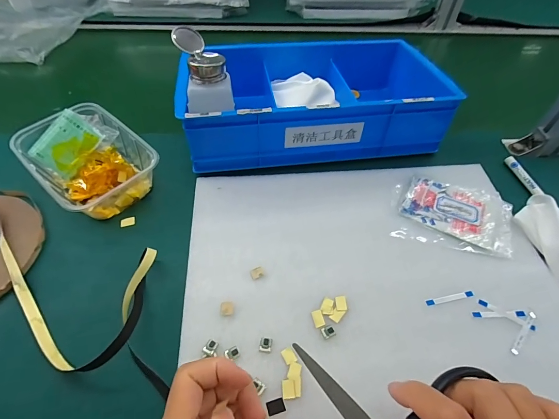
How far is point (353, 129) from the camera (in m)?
0.419
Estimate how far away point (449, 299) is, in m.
0.311
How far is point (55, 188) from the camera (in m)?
0.368
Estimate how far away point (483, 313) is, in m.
0.300
